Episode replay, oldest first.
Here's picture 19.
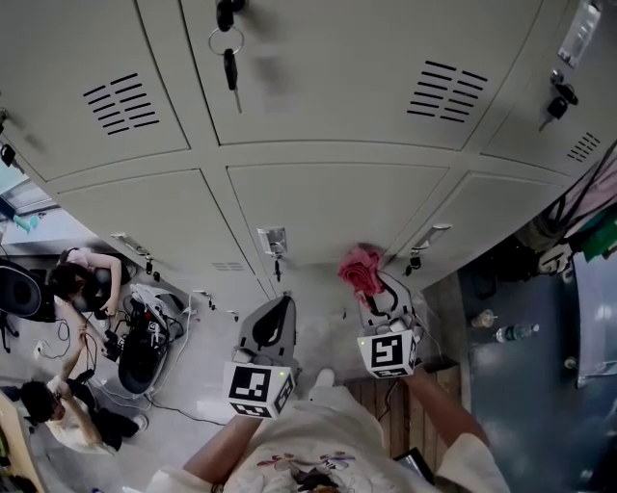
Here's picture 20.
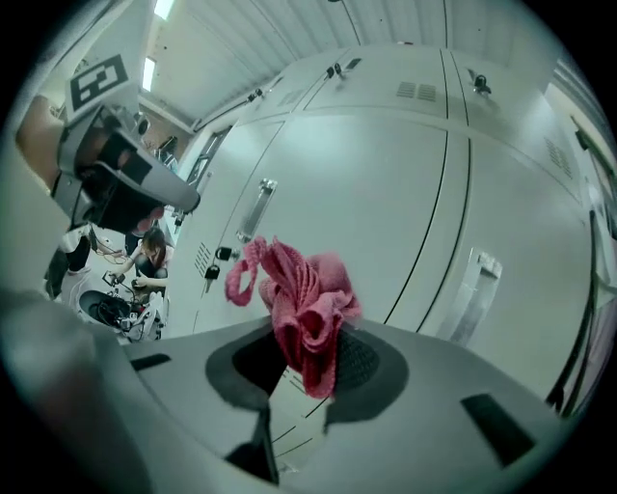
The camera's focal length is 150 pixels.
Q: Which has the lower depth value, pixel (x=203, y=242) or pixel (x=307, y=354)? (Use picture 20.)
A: The nearer one is pixel (x=307, y=354).
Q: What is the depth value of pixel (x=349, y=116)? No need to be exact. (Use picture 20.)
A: Roughly 18 centimeters.
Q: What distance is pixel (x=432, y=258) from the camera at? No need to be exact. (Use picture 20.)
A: I'd estimate 11 centimeters.
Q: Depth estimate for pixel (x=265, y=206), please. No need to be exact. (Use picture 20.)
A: 22 centimeters.
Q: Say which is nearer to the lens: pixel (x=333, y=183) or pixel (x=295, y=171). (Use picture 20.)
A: Looks like pixel (x=333, y=183).
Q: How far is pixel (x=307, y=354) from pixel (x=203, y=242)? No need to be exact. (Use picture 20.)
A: My estimate is 33 centimeters.
